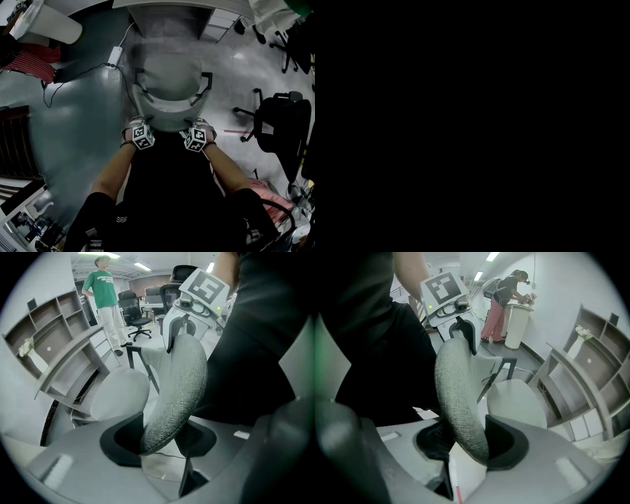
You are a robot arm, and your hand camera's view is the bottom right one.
### What's the distance from my viewpoint to point (509, 350)?
[1] 48.4 in
[2] 101.5 in
[3] 146.9 in
[4] 70.1 in
[1]

### What's the distance from my viewpoint to the white bin at (516, 325)?
[1] 12.1 in
[2] 21.4 in
[3] 38.0 in
[3]

### What's the distance from my viewpoint to point (449, 328)?
[1] 6.0 in
[2] 32.1 in
[3] 10.5 in
[4] 18.4 in
[1]

### What's the distance from my viewpoint to point (435, 341)?
[1] 62.5 in
[2] 124.6 in
[3] 88.2 in
[1]

